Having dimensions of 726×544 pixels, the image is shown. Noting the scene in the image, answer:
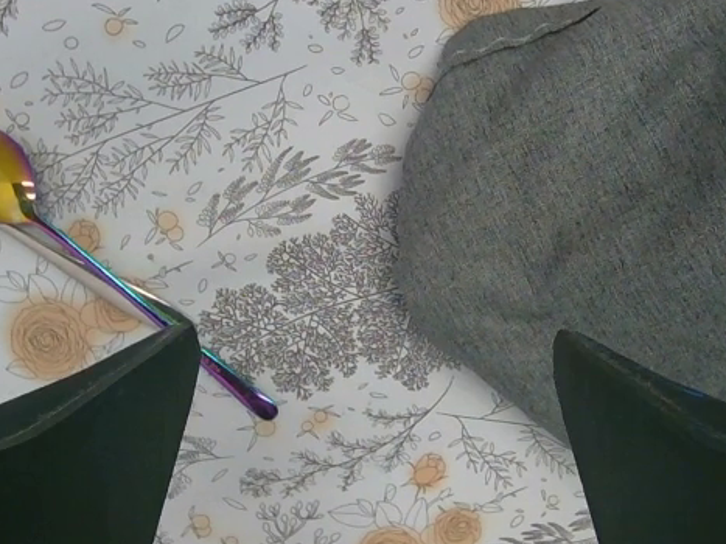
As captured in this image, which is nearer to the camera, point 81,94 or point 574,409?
point 574,409

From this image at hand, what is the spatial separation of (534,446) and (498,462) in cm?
2.2

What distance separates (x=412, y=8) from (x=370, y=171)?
0.272 ft

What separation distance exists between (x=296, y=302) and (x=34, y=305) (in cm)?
13.5

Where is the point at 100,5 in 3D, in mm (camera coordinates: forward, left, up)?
(296, 128, 130)

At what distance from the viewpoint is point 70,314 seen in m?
0.319

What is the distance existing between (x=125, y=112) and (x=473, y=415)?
0.240 meters

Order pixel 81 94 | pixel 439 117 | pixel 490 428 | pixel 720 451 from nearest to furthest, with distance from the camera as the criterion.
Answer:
pixel 720 451, pixel 439 117, pixel 81 94, pixel 490 428

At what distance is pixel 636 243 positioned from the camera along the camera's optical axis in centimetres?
24.8

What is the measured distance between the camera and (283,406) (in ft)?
1.079

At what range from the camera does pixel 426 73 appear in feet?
0.998

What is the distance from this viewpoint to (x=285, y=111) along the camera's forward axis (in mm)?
306

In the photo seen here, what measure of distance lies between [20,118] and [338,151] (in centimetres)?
15.8

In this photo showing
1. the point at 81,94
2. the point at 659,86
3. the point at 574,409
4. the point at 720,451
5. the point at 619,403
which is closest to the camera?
the point at 720,451

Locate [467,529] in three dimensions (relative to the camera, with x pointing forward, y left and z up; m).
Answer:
(0.342, -0.059, -0.145)

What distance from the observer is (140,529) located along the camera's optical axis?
4.66 inches

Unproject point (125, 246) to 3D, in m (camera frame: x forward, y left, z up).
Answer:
(0.314, 0.121, 0.013)

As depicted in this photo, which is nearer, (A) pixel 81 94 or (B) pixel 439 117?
(B) pixel 439 117

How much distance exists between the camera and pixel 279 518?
0.339 metres

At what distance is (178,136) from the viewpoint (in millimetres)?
307

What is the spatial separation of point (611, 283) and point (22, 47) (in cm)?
29.8

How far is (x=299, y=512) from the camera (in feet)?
1.110

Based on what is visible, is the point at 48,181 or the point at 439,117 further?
the point at 48,181
